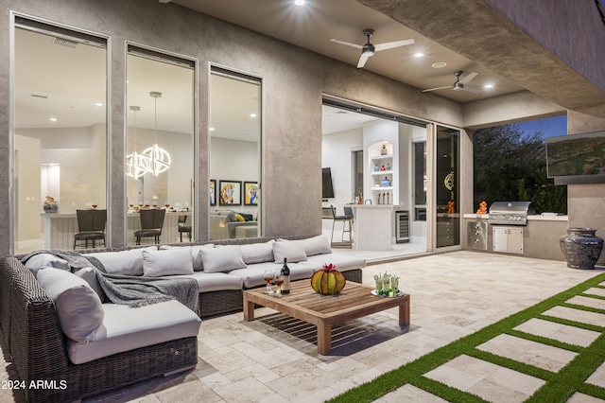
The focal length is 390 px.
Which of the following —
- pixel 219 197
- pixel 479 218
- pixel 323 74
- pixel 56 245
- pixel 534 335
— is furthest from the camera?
pixel 479 218

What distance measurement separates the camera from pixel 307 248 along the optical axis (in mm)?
5461

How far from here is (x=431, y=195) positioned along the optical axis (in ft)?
29.2

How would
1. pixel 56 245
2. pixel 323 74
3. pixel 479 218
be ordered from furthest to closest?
pixel 479 218
pixel 323 74
pixel 56 245

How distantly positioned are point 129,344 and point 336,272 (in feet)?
6.01

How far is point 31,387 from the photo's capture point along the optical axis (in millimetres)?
2164

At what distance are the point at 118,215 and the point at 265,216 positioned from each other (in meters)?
1.93

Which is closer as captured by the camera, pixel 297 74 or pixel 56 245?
pixel 56 245

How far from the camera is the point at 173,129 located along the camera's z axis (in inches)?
191

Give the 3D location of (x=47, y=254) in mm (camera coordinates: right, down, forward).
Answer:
(-2194, 452, 3369)

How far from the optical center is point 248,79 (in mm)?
5508

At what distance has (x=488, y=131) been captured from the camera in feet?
33.2

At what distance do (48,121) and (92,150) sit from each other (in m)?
0.49

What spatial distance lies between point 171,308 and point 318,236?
3.24 m

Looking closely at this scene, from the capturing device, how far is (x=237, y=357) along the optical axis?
2.97m

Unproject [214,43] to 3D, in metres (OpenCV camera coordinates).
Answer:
(-1.15, -2.05, 5.11)

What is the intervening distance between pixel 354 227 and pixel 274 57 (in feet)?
18.2

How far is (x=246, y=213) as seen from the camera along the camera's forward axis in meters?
5.49

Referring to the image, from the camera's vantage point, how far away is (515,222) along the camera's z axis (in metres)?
8.35

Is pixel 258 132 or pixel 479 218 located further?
pixel 479 218

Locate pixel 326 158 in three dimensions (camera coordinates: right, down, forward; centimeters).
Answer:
(84, -150, 1367)

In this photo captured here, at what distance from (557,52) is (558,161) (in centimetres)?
330

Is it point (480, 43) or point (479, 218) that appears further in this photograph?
point (479, 218)
